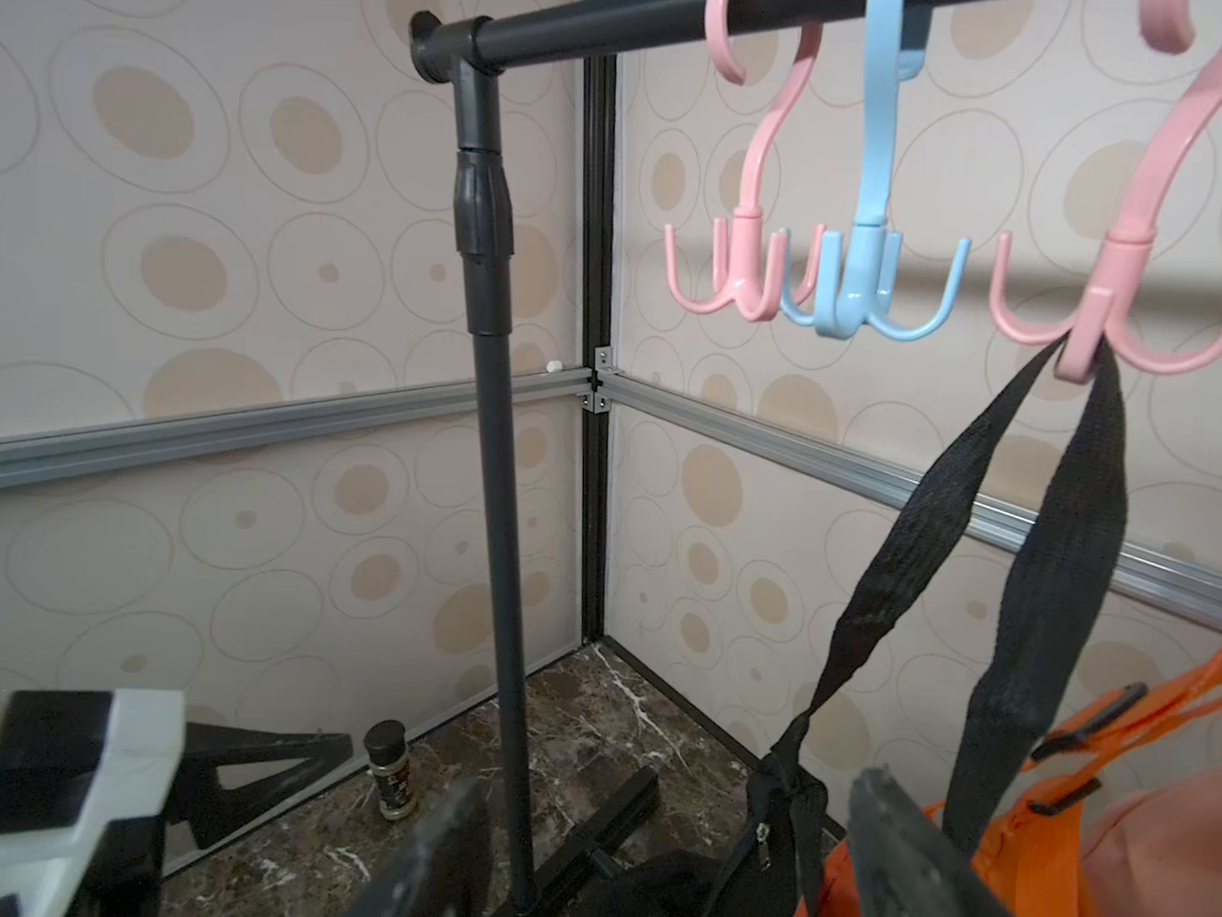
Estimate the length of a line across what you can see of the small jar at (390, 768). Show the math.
Actual size ≈ 11.6 cm
Opposite edges: (381, 722), (401, 819)
Apparent size = sqrt((401 - 381)^2 + (819 - 722)^2) = 99 px
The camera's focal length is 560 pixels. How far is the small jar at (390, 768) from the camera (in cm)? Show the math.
Depth = focal length * actual size / apparent size = 560 * 11.6 / 99 = 65.6 cm
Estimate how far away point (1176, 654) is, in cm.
43.0
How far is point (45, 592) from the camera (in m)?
0.480
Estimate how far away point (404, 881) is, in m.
0.068
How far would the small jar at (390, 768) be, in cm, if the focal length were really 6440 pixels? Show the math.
Depth = focal length * actual size / apparent size = 6440 * 11.6 / 99 = 754.6 cm
